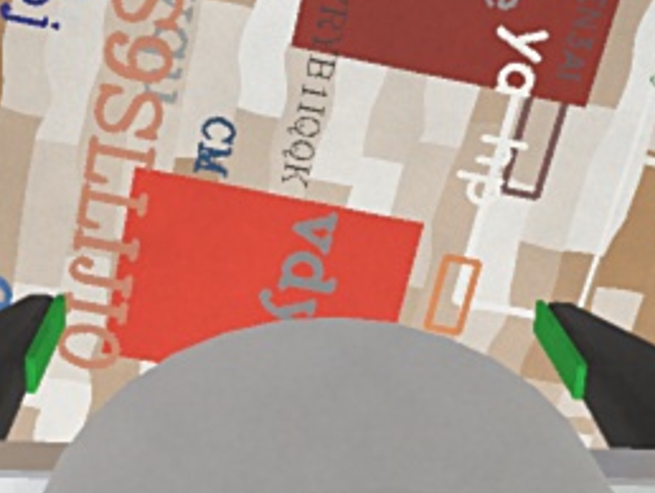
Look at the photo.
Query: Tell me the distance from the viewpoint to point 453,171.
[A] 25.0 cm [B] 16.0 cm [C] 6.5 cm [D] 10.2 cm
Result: [A]
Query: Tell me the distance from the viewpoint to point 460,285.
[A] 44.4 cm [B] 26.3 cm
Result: [B]
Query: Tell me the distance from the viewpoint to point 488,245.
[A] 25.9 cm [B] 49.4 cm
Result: [A]
